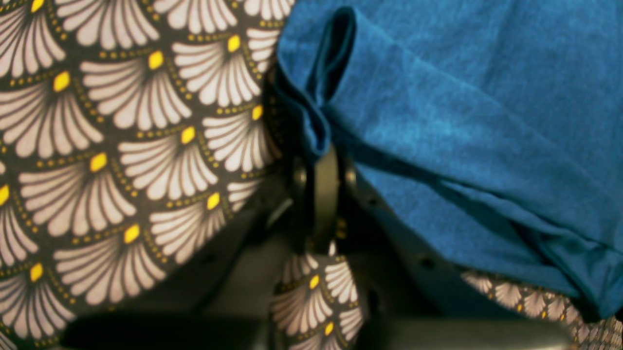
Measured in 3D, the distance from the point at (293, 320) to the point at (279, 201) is 7.0cm.
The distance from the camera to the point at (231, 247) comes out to 6.7cm.
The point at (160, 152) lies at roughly 9.6cm from the camera.
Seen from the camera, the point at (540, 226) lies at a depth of 18.4cm.
